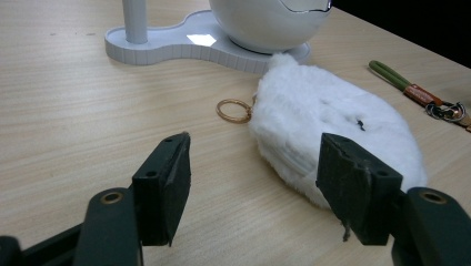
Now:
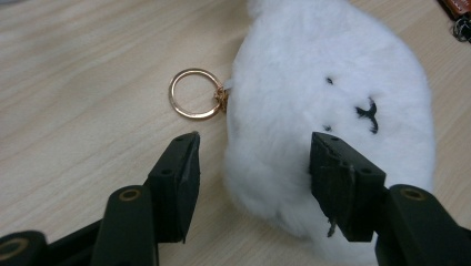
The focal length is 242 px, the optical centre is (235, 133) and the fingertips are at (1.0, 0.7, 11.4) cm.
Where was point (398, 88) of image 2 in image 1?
[377, 114]
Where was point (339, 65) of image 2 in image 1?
[330, 97]
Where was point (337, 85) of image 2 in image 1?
[329, 105]
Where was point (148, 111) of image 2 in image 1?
[201, 112]
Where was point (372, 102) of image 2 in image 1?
[358, 120]
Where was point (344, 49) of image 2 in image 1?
[333, 92]
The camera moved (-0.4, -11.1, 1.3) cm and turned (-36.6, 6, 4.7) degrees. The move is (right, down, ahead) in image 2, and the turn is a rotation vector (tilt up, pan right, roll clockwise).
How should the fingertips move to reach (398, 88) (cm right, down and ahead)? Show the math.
In image 1: (377, 114)
Lens distortion: small
Without the rotation = (377, 114) rotated by (36.6, -6, -4.7) degrees = (374, -86)
Shift in y = -86 - 88 = -174 px
Pixels from centre = -86 - 133 = -219 px
Depth = (focal length * move down - pixels from centre * move ahead) / shift = (242 * (-11.1) - (-219) * 1.3) / (-174) = (-2686.2 - (-284.7)) / (-174) = -2401.5 / (-174) = 13.8 cm
Right of the camera = (x - centre x) * depth / focal length = (398 - 235) * 13.8 / 242 = 9.3 cm
Down from the camera = (y - centre y) * depth / focal length = (88 - 133) * 13.8 / 242 = -2.6 cm
From the fingertips = (right, down, depth) - fingertips = (9.3, -2.6, 13.8) - (1.0, 0.7, 11.4) = (8.3, -3.3, 2.4) cm
Is that point where the fingertips would close? no
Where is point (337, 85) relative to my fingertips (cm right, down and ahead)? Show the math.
In image 1: (329, 105)
Lens distortion: small
Without the rotation = (329, 105) rotated by (36.6, -6, -4.7) degrees = (317, -99)
Shift in y = -99 - 85 = -184 px
Pixels from centre = -99 - 133 = -232 px
Depth = (focal length * move down - pixels from centre * move ahead) / shift = (242 * (-11.1) - (-232) * 1.3) / (-184) = (-2686.2 - (-301.6)) / (-184) = -2384.6 / (-184) = 13.0 cm
Right of the camera = (x - centre x) * depth / focal length = (337 - 235) * 13.0 / 242 = 5.5 cm
Down from the camera = (y - centre y) * depth / focal length = (85 - 133) * 13.0 / 242 = -2.6 cm
From the fingertips = (right, down, depth) - fingertips = (5.5, -2.6, 13.0) - (1.0, 0.7, 11.4) = (4.5, -3.3, 1.6) cm
Is that point where the fingertips would close? no
